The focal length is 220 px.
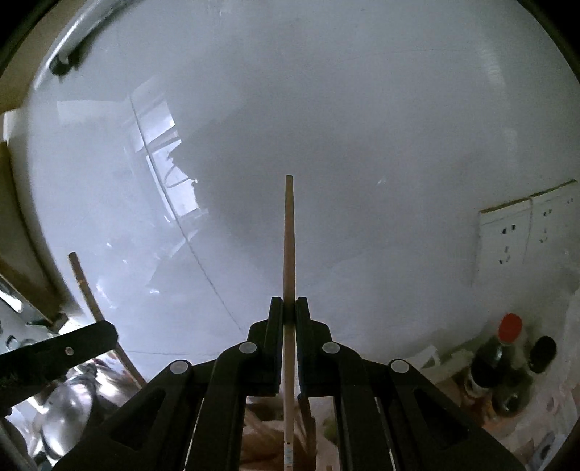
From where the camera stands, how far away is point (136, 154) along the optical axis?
0.13 m

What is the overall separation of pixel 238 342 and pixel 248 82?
220 millimetres

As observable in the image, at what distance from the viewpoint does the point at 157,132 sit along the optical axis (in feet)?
0.40

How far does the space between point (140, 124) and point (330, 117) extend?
5.24 inches

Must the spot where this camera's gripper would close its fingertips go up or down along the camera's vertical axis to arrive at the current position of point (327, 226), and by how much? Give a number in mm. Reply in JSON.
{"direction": "up", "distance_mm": 49}

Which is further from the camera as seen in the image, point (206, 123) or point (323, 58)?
point (206, 123)

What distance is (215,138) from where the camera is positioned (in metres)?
0.12

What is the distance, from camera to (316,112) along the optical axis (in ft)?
0.37

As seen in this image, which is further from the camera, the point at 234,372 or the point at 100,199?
the point at 100,199

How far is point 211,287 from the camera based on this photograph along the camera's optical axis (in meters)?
0.18

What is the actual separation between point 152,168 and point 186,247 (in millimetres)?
67

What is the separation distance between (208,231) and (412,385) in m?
0.15

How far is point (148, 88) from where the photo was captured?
105 millimetres

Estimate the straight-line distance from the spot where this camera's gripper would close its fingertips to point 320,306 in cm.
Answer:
5.1

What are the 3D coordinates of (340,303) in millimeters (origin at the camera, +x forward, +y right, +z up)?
(171, 40, -45)

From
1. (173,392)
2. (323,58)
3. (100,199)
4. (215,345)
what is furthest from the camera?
(215,345)

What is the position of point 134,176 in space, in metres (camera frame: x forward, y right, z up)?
(0.137, -0.120, 0.054)

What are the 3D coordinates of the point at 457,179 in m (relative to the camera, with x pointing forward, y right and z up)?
(0.118, 0.116, 0.046)

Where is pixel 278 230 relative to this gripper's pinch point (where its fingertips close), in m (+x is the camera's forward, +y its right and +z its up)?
(0.018, -0.009, 0.047)

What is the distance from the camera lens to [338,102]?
107 millimetres

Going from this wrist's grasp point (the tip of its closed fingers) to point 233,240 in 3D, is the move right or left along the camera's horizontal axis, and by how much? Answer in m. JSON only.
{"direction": "left", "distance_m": 0.041}

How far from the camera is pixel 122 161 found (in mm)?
131

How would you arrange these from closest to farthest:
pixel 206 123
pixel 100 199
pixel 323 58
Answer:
1. pixel 323 58
2. pixel 206 123
3. pixel 100 199

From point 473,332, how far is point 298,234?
0.769ft

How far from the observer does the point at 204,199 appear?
0.14m

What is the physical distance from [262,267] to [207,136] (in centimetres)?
9.9

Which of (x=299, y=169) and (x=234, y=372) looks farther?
(x=299, y=169)
